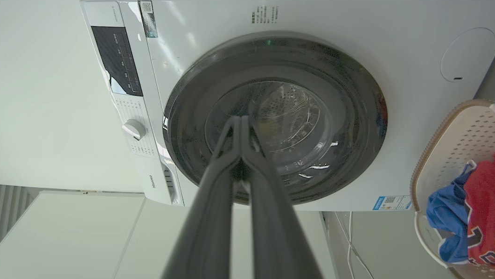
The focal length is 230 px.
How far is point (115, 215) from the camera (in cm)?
140.0
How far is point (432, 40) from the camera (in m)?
0.426
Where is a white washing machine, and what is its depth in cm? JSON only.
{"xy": [346, 58], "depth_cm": 39.7}
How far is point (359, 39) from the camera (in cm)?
42.9
